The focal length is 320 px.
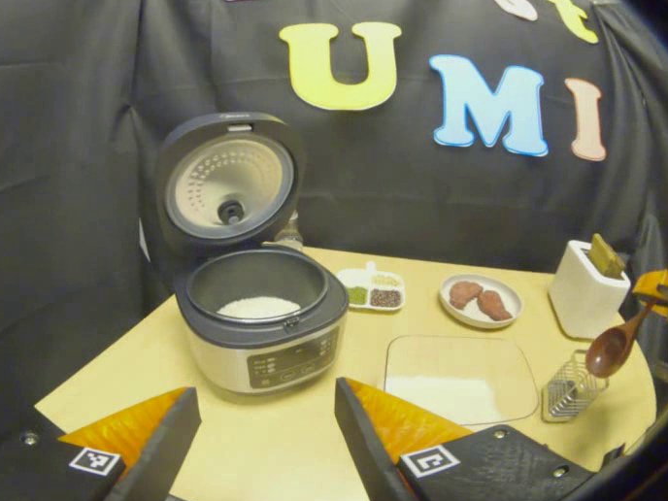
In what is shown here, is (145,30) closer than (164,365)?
No

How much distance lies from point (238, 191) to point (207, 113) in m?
0.583

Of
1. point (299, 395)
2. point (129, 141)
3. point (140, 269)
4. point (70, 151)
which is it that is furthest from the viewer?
point (140, 269)

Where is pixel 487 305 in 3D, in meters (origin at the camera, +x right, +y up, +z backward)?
(0.382, -0.150, -0.684)

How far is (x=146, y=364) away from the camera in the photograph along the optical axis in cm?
46.1

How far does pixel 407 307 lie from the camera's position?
71.5 centimetres

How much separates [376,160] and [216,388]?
773 mm

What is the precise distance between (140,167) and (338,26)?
86.2 cm

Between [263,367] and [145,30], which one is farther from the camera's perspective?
[145,30]

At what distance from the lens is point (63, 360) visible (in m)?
0.643

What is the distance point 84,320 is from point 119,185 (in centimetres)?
53.5

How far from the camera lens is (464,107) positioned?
0.763m

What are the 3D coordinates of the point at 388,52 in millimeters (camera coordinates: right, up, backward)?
(193, 637, -719)

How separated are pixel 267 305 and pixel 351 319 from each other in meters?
0.196

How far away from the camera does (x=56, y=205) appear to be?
2.010 ft

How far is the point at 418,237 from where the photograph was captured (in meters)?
0.942

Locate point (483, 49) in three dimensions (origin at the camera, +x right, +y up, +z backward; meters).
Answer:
(0.498, 0.668, -0.667)

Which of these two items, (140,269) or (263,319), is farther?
(140,269)

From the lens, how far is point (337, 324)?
16.54 inches

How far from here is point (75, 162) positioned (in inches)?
25.46

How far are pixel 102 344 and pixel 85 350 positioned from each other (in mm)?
73

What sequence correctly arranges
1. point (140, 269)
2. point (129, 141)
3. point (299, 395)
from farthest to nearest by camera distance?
point (140, 269) > point (129, 141) > point (299, 395)

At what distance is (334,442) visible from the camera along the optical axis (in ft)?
1.212
